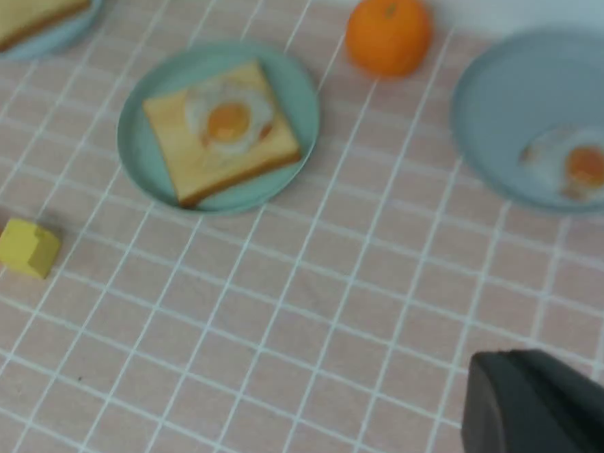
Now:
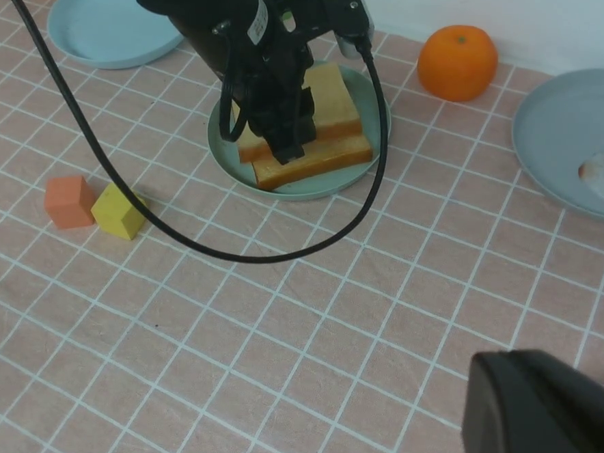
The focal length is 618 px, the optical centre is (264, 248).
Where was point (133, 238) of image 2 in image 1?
[46, 276]
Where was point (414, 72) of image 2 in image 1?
[342, 45]
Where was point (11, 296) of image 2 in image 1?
out of view
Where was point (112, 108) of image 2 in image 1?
[10, 114]
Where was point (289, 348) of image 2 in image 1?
[224, 390]
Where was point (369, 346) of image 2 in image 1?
[309, 379]
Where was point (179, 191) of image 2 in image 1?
[93, 214]
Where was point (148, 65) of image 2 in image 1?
[45, 59]
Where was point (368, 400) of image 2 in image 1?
[310, 442]
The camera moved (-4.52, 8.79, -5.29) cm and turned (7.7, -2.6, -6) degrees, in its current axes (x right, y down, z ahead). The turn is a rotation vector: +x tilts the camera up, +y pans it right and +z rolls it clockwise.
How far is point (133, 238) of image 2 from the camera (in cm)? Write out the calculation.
In image 1: (46, 276)
Lens distortion: small
With the camera's turn undone = (46, 276) rotated by (-7.7, 2.6, 6) degrees = (68, 337)
Shift in y = 337 - 238 = 99 px
Pixels from centre = 337 - 248 = 89 px
Depth = (focal length * move down - pixels from centre * move ahead) / shift = (618 * 8.79 - 89 * (-5.29)) / 99 = (5432.22 - (-470.81)) / 99 = 5903.03 / 99 = 59.6 cm
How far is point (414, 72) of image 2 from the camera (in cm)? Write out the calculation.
In image 1: (342, 45)
Lens distortion: small
With the camera's turn undone = (342, 45) rotated by (-7.7, 2.6, 6) degrees = (384, 143)
Shift in y = 143 - 72 = 71 px
Pixels from centre = 143 - 248 = -105 px
Depth = (focal length * move down - pixels from centre * move ahead) / shift = (618 * 8.79 - (-105) * (-5.29)) / 71 = (5432.22 - 555.45) / 71 = 4876.77 / 71 = 68.7 cm
